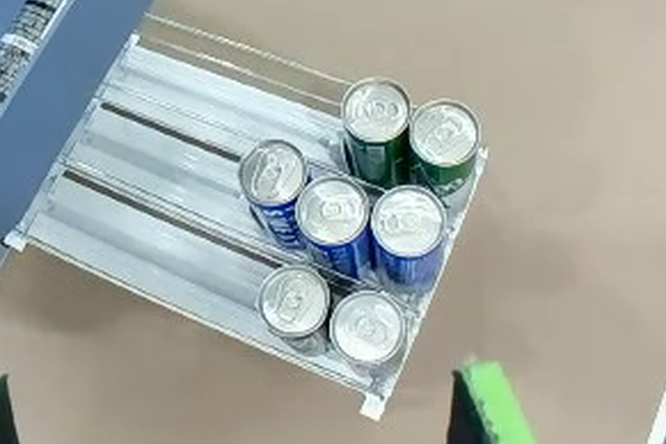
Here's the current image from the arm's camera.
### For my lab report, what is the width of the dark can at pixel 273,168 in inches?
1.6 in

### What's the z-distance of the blue beverage can at pixel 335,202 from the camera in inches?
22.5 in

### In this picture, how far from the camera is the dark can at pixel 273,168 in inches?
23.4 in

